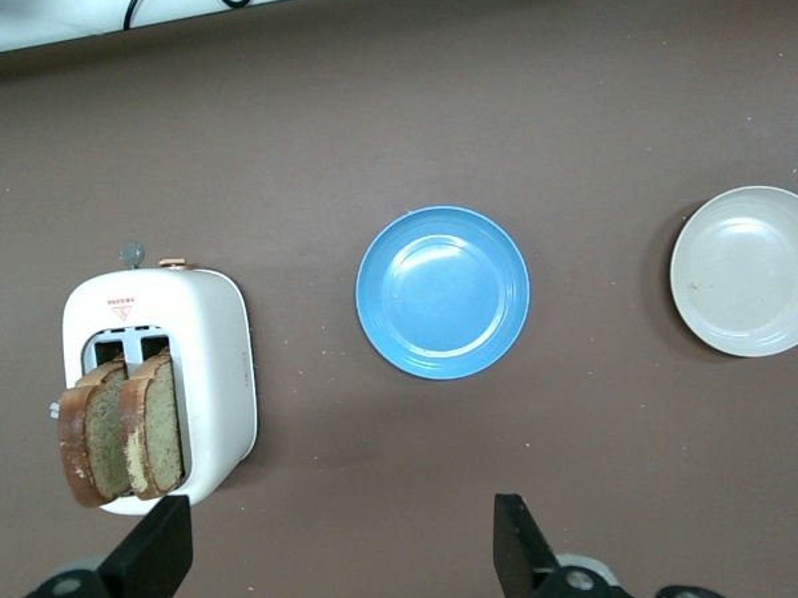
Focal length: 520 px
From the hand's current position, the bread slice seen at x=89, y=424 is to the left.
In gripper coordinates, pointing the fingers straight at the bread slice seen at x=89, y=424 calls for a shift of 210 mm left and 44 mm down.
